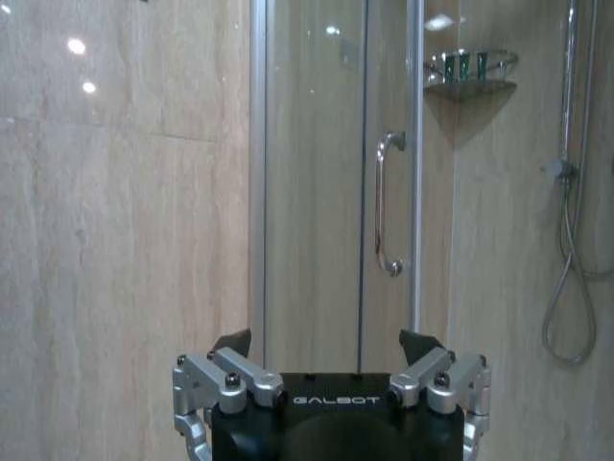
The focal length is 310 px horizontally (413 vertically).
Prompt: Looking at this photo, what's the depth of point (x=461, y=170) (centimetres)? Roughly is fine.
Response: 124

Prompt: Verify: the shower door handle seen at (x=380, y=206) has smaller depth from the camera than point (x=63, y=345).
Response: Yes.

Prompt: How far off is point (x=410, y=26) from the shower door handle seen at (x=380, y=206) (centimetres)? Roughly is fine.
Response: 20

